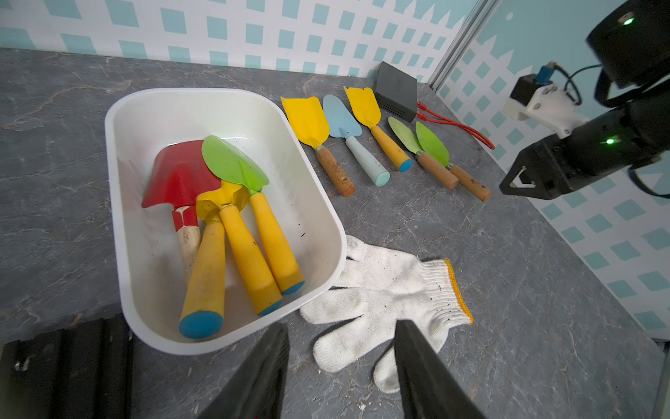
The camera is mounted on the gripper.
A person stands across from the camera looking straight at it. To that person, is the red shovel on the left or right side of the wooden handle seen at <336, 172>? right
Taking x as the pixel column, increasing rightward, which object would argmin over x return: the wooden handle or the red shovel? the red shovel
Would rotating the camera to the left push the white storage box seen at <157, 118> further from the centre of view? no
